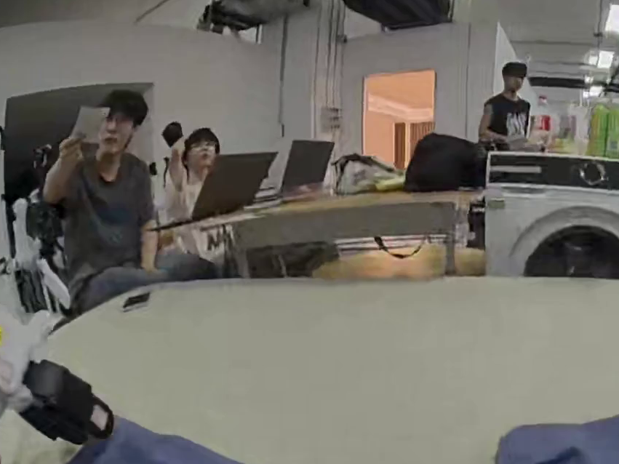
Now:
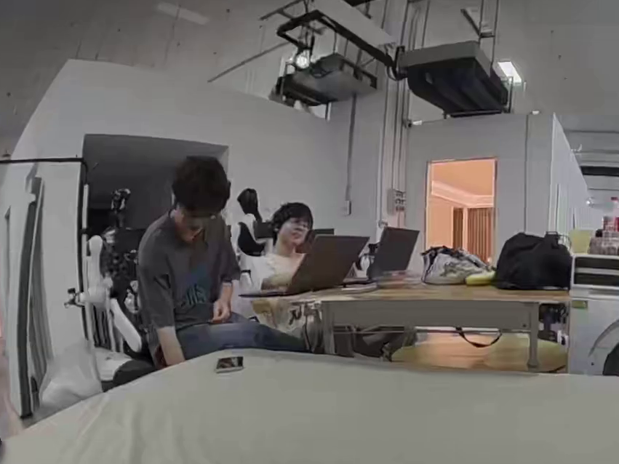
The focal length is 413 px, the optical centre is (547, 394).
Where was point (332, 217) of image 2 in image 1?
[264, 141]
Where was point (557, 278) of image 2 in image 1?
[471, 177]
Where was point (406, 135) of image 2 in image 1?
[340, 51]
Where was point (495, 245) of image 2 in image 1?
hidden
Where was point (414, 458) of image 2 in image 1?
[275, 371]
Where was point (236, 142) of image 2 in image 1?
[162, 77]
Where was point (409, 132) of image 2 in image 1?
[344, 48]
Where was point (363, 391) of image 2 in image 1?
[253, 309]
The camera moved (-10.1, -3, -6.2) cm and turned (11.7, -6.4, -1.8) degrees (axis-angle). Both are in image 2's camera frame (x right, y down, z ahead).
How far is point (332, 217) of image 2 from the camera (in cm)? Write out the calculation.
In image 1: (264, 141)
Lens distortion: too large to triangulate
Estimated depth ≈ 513.5 cm
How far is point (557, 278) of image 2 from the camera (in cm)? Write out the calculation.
In image 1: (471, 177)
Lens distortion: too large to triangulate
Estimated depth ≈ 120.5 cm
